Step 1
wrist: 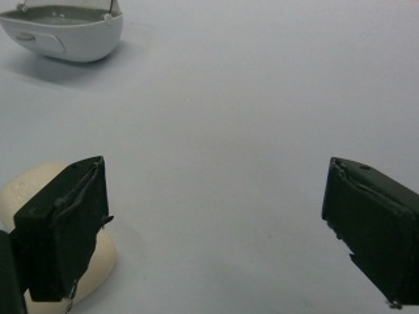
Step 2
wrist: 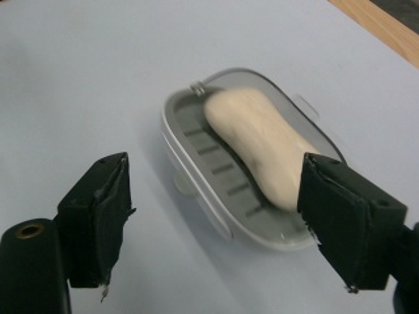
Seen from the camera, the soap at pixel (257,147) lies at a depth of 17.5cm.
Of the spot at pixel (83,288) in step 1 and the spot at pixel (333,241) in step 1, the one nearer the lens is the spot at pixel (83,288) in step 1.
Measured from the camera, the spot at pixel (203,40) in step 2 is 29.3cm away.
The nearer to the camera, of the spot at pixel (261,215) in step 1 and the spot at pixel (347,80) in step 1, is the spot at pixel (261,215) in step 1.
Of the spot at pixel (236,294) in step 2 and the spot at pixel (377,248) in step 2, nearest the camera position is the spot at pixel (377,248) in step 2.
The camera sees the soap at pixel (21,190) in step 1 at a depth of 15.8cm.
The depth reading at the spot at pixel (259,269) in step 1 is 15.7cm.
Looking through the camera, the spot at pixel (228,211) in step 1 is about 18.0cm away.
